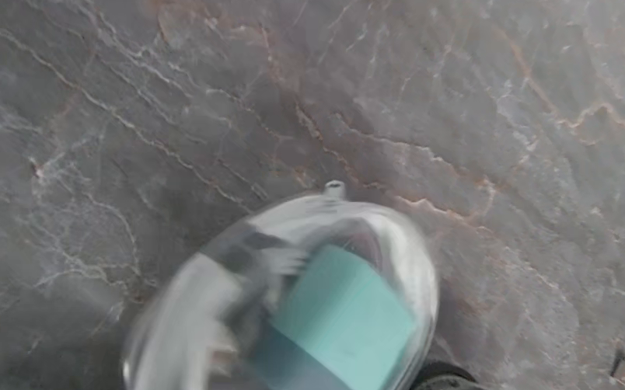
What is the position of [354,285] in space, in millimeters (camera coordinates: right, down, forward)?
(15, 28, 180)

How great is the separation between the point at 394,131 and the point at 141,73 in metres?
0.105

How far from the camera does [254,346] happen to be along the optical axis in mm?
165

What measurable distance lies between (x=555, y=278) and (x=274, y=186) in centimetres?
17.8

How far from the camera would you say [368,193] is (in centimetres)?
22.4

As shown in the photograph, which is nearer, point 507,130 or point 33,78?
point 33,78

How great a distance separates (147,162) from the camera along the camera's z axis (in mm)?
183

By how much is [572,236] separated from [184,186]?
0.222m

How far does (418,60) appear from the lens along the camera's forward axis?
23.5 cm

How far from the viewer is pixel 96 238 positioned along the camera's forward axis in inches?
6.97

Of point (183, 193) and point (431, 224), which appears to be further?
point (431, 224)

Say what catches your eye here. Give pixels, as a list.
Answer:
- clear pouch [280,375]

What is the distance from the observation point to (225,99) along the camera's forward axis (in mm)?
194

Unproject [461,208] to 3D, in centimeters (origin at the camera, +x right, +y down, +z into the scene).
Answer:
(7.4, 0.6, 24.9)

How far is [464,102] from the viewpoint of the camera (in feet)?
0.817

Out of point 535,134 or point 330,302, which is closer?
point 330,302

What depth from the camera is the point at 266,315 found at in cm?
16.6

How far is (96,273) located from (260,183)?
0.198 ft
